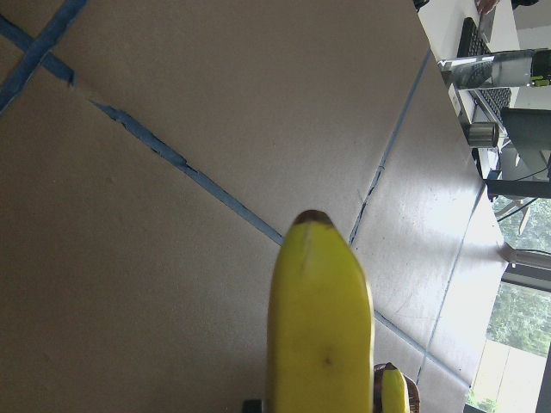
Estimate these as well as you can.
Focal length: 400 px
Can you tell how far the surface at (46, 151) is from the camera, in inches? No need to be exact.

10 inches.

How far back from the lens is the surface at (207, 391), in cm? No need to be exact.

Somewhere near 38 centimeters.

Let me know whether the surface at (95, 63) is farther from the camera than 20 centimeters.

yes

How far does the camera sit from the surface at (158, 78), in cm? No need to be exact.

It's roughly 30 centimeters from the lens.

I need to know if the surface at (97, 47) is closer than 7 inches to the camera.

no

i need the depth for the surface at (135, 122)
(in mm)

It's roughly 290 millimeters from the lens.

